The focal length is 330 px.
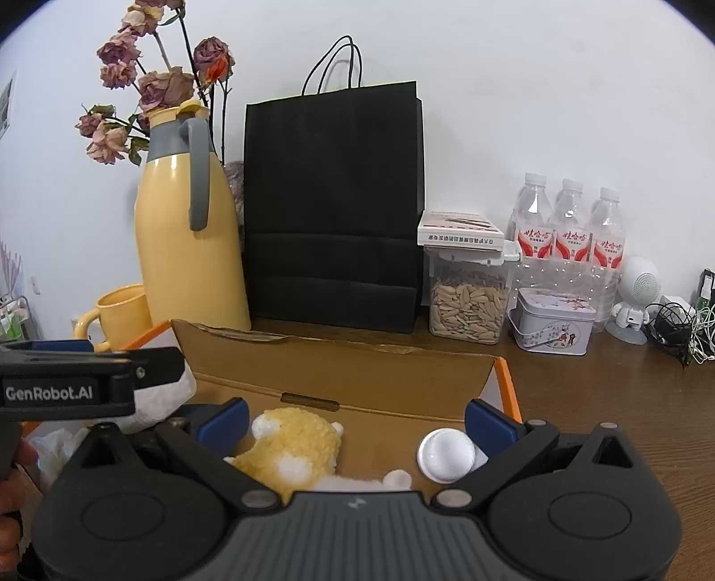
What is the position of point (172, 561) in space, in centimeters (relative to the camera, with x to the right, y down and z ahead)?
(-2.8, 3.6, 3.5)

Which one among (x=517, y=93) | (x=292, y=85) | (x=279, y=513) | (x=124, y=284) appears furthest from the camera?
(x=124, y=284)

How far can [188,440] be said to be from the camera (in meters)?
0.075

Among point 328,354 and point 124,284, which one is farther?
point 124,284

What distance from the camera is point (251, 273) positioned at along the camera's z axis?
477mm

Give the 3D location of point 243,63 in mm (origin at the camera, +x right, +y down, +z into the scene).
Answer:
(-209, -470, 441)

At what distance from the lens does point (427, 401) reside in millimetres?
273

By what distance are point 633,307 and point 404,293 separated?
1.250ft

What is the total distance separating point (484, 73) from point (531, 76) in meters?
0.075

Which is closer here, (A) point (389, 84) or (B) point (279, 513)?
(B) point (279, 513)

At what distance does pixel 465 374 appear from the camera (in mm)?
253

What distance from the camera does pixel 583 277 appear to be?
1.325ft

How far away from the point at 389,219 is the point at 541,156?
0.879ft

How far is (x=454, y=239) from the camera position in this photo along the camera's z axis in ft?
1.122

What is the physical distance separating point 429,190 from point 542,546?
500 millimetres

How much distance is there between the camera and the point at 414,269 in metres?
0.407

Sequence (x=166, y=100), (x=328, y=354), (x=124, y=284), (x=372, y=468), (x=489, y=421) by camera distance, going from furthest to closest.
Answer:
(x=124, y=284)
(x=166, y=100)
(x=328, y=354)
(x=372, y=468)
(x=489, y=421)

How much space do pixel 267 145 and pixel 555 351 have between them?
476 mm

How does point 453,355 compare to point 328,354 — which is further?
point 328,354

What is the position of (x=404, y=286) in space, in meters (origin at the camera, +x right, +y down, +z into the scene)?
(0.059, -0.046, 0.419)

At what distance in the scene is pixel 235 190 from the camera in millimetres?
445

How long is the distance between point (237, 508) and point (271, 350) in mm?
249

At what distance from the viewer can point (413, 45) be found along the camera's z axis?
374 mm
